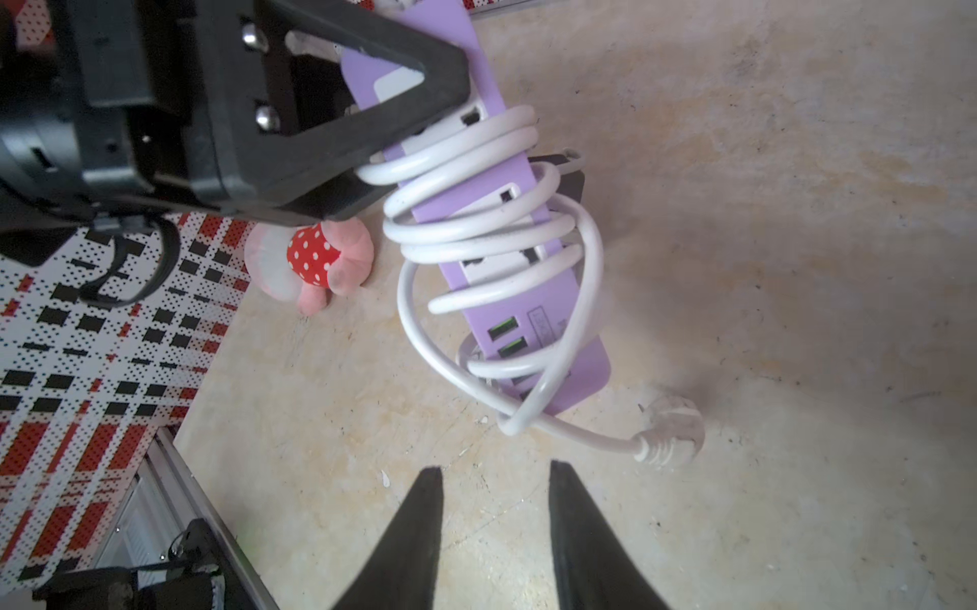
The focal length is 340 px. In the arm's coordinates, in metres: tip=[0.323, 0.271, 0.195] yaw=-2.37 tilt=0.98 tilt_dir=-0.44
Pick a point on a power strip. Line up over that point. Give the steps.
Power strip: pixel (529, 296)
Going straight down, the gripper lands at: (614, 480)
Error right in the picture ≈ 0.004 m
Error up in the picture ≈ 0.064 m
Picture right, in the arm's axes = (cos(yaw), sin(yaw)) = (cos(-2.37), sin(-2.37)) = (-0.717, -0.697)
Picture up, in the arm's axes = (-sin(yaw), cos(yaw)) = (0.697, -0.717)
Move = error right * picture right + error up * picture up = 0.004 * (-0.717, -0.697) + 0.064 * (0.697, -0.717) = (0.042, -0.049) m
Target = tip + move = (0.323, 0.271) + (0.042, -0.049) = (0.365, 0.222) m
Distance to move = sqrt(0.042^2 + (-0.049)^2) = 0.065 m
Lined up before the move (within 0.02 m)? 0.065 >= 0.02, so no
